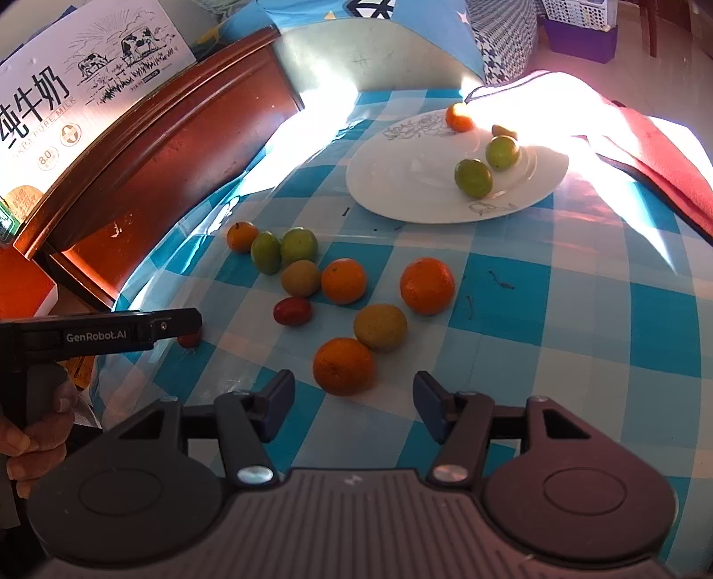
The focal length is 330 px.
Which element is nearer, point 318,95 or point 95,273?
point 95,273

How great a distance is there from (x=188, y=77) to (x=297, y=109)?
0.767ft

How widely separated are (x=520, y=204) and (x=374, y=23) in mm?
360

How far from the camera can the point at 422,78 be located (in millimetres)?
394

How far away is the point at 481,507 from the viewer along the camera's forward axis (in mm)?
46

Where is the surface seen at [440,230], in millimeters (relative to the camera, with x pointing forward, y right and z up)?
(231, 65, 50)

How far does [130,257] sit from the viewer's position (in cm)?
33.8

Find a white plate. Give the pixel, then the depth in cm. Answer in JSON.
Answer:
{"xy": [401, 178], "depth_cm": 28.0}

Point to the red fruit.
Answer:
(190,339)

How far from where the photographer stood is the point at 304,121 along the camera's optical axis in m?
0.475

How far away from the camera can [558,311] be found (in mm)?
166

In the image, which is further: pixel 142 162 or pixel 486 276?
pixel 142 162

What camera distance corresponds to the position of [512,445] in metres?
0.135

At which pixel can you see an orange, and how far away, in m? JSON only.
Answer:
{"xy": [343, 365], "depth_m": 0.168}

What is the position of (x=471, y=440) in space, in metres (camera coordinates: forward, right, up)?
(0.067, 0.027, -0.032)

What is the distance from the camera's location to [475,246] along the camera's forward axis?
0.212m

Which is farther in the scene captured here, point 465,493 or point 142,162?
point 142,162

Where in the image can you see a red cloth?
(660,156)

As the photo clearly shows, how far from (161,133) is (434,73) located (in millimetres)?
374

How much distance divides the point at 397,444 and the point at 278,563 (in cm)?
13.5

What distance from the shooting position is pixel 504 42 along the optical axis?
20.18 inches
